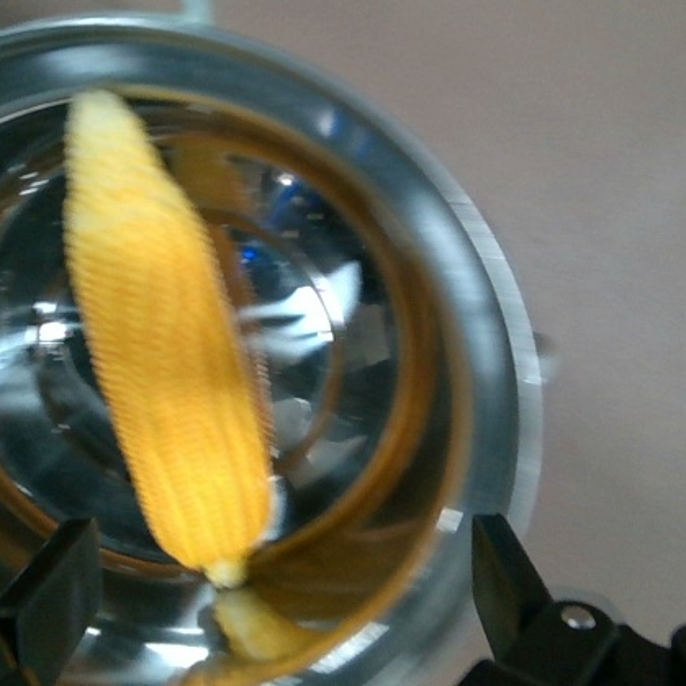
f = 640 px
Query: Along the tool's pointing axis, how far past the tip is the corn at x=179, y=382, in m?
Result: 0.038 m
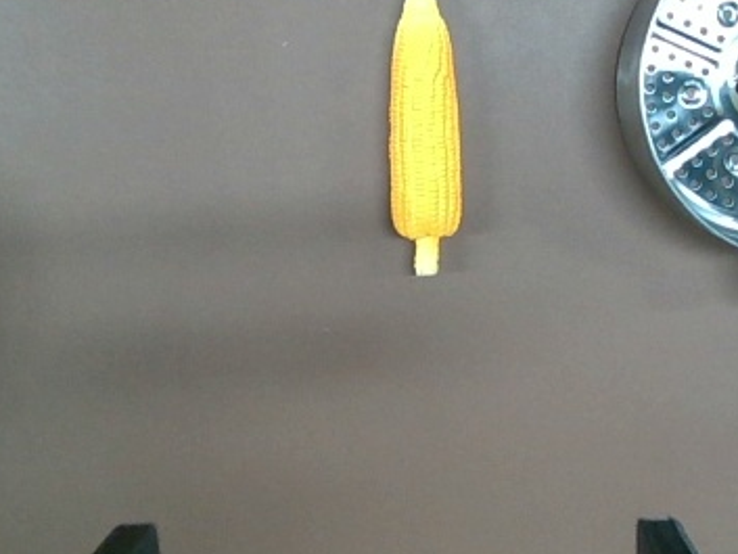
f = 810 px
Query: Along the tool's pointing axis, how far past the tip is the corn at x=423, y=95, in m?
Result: 0.411 m
